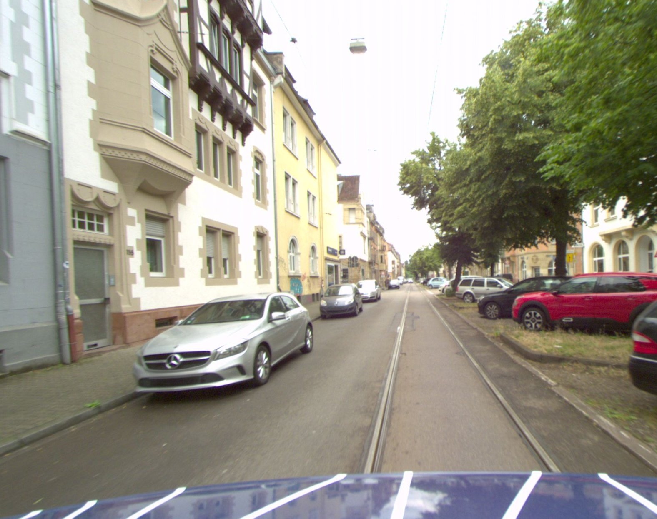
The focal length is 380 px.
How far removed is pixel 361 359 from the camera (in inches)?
318

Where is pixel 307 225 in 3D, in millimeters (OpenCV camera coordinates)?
(-1051, -2174, 25710)

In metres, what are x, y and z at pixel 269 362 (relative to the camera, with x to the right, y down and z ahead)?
(-0.89, 1.70, 6.52)

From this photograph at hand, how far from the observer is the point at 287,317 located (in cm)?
789

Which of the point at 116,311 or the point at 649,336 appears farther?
the point at 116,311

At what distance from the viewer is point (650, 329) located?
3.04m

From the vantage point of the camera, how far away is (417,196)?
23.3 m

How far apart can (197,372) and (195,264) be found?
7934mm

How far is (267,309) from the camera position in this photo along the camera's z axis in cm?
732

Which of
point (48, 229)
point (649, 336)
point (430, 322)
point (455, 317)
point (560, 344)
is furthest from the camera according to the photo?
point (455, 317)

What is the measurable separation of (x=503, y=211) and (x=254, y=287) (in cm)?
1065

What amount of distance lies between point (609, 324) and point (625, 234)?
69.6 feet

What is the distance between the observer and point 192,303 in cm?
1277

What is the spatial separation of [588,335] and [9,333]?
11.6 m

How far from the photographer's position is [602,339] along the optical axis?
24.8 feet

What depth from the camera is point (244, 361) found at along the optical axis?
581cm

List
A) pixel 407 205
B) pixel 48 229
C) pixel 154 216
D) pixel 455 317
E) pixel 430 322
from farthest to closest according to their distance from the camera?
pixel 407 205
pixel 455 317
pixel 430 322
pixel 154 216
pixel 48 229

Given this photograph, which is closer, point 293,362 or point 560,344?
point 560,344

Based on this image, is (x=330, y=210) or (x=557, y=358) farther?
(x=330, y=210)

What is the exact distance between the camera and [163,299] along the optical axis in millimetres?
11469

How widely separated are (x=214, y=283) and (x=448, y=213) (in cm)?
1276

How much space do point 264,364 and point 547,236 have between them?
33.2ft

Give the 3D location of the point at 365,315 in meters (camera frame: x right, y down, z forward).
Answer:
(1.88, 2.64, 17.85)
